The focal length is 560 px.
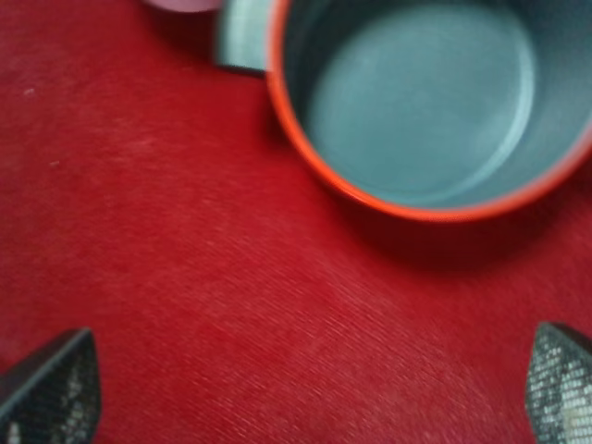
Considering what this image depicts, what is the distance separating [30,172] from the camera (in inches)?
11.62

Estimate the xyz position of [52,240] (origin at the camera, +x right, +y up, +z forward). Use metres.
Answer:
(-0.128, -0.009, 0.296)

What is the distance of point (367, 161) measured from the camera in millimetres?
297

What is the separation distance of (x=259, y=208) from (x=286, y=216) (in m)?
0.015

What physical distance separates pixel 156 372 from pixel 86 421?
20.3 cm

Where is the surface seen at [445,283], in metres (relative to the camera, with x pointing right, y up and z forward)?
(0.079, -0.032, 0.302)

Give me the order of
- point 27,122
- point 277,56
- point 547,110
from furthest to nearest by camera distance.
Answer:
point 27,122
point 547,110
point 277,56

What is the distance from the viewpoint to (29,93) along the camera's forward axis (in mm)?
295

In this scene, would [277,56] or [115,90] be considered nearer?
[277,56]

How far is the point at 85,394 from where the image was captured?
0.102 m

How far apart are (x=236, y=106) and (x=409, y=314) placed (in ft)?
0.471

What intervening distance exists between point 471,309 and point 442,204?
0.063m

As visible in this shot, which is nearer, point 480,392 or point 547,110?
point 547,110

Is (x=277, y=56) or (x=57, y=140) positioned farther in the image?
(x=57, y=140)

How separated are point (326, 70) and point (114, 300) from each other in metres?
0.164

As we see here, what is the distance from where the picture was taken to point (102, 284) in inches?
11.67

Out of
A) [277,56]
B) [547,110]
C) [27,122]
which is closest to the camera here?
[277,56]

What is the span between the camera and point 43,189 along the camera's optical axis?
0.295m

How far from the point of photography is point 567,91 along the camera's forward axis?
260mm

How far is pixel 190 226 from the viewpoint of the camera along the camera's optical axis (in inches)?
11.72

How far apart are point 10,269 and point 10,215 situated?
0.028m

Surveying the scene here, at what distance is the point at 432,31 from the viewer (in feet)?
0.978

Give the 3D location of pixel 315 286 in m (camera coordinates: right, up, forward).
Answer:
(0.010, -0.033, 0.300)
